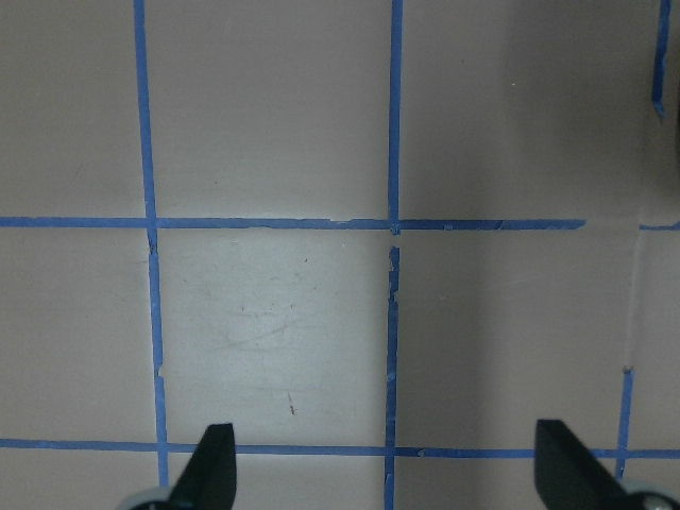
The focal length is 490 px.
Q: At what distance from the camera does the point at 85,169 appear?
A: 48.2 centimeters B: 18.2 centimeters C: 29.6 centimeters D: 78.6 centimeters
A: A
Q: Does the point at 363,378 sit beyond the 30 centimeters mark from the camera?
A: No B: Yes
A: B
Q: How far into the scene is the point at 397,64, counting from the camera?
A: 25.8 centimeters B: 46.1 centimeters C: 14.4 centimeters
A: B
